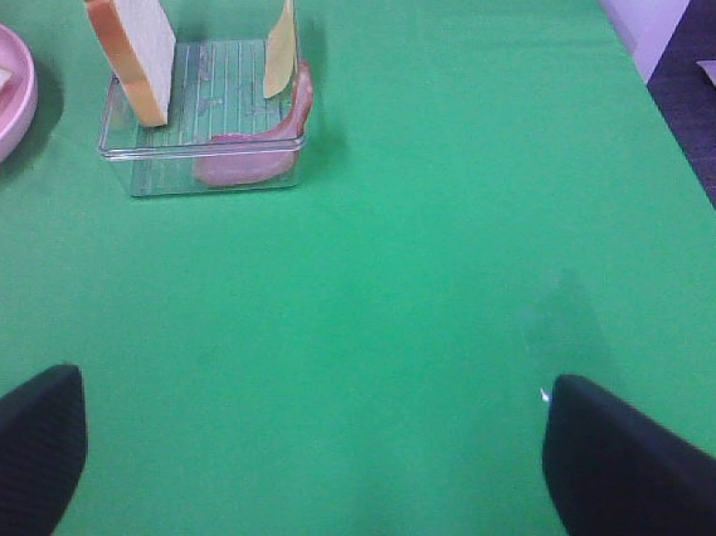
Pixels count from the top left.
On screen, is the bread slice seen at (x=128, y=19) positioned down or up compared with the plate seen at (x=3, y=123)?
up

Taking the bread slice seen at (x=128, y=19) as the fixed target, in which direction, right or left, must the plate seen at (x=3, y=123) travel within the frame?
right

